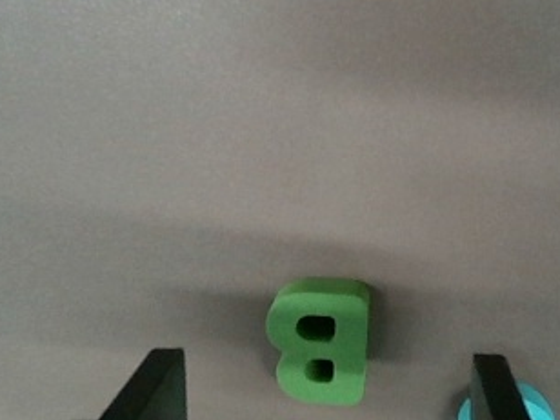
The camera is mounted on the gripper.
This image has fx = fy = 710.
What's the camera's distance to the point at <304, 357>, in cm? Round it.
18 cm

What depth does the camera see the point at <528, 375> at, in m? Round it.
0.18 m

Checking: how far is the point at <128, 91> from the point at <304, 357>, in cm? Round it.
8 cm

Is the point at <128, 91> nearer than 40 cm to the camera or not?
yep

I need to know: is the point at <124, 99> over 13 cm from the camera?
yep

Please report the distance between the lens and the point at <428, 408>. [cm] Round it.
19 cm

